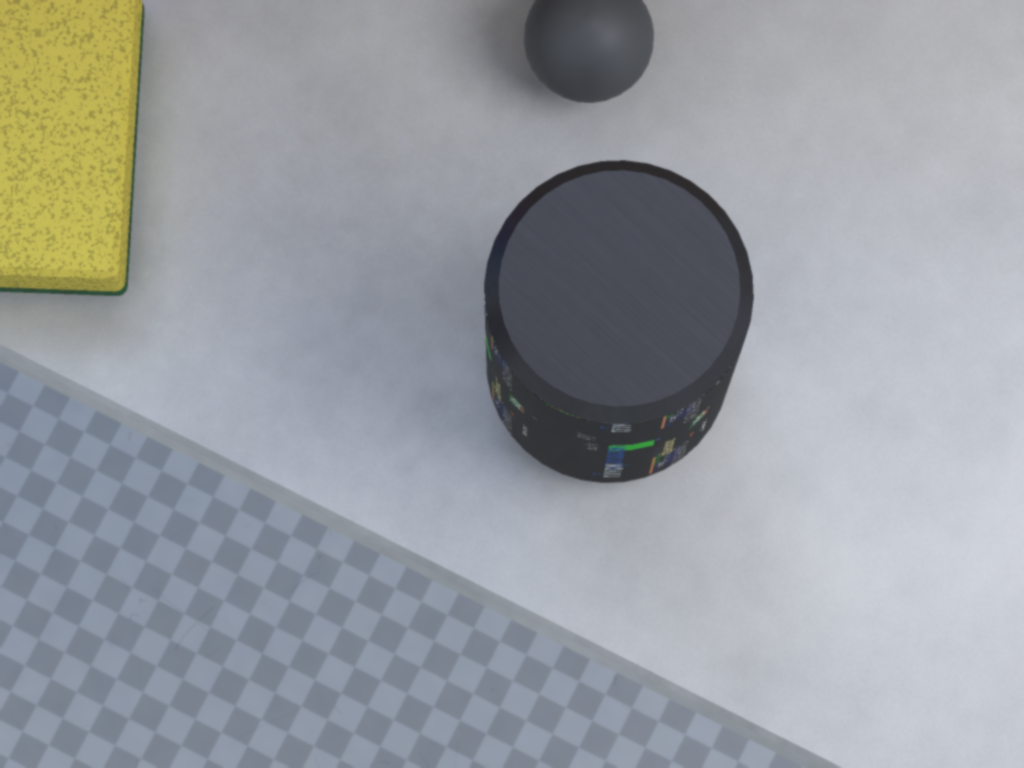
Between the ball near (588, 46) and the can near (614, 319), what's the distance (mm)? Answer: 122
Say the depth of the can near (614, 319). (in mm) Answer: 904
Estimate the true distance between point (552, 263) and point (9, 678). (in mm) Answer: 831
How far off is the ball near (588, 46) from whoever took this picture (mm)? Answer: 993
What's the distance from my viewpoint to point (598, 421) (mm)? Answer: 903
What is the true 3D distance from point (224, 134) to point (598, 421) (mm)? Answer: 189
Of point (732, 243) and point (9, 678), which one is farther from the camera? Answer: point (9, 678)
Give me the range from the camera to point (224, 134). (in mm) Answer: 1028
